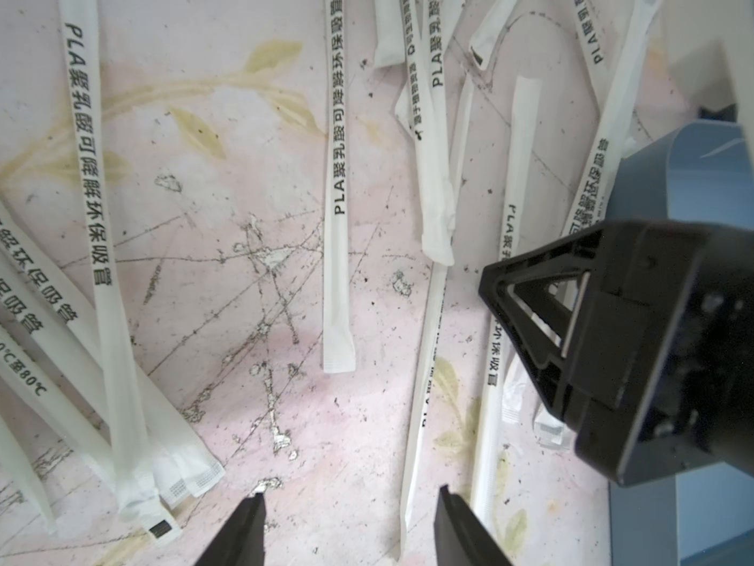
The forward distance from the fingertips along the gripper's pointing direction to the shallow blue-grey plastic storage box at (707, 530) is 97 millimetres.
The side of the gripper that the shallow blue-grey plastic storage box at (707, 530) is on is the right.
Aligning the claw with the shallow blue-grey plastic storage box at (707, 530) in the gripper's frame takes 247 millimetres to the right and 150 millimetres down.
